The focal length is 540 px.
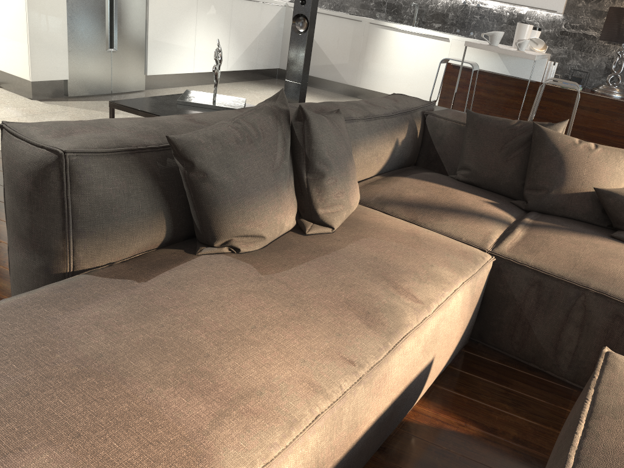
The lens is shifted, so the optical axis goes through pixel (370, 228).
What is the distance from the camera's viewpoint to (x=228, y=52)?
20.3ft

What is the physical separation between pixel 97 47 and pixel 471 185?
12.0 ft

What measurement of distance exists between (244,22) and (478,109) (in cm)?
299

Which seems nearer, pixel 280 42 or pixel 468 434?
pixel 468 434

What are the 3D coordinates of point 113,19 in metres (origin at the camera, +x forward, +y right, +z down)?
(4.57, -2.19, -1.78)

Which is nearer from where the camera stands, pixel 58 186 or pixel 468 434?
pixel 58 186

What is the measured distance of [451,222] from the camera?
2036 millimetres

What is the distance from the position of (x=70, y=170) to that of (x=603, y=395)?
4.31ft

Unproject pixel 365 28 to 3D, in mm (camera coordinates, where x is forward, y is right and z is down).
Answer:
(6784, -61, -2535)

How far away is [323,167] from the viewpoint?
1644mm

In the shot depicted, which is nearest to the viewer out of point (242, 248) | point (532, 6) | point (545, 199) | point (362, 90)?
point (242, 248)

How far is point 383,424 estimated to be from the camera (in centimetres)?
130

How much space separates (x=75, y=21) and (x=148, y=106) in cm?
272

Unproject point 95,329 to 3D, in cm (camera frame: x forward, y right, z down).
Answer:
(105, -54, 20)

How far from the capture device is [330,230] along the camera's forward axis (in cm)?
168

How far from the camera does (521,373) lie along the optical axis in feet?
6.28

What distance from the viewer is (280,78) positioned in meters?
7.44

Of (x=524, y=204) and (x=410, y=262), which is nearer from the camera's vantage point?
(x=410, y=262)

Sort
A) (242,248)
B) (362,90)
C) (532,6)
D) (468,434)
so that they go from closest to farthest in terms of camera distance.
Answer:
(242,248)
(468,434)
(532,6)
(362,90)

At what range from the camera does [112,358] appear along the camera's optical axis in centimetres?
98

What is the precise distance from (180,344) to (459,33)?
22.3 feet

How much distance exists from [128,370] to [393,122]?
5.88 ft

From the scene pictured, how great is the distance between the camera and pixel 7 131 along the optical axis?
1293 mm
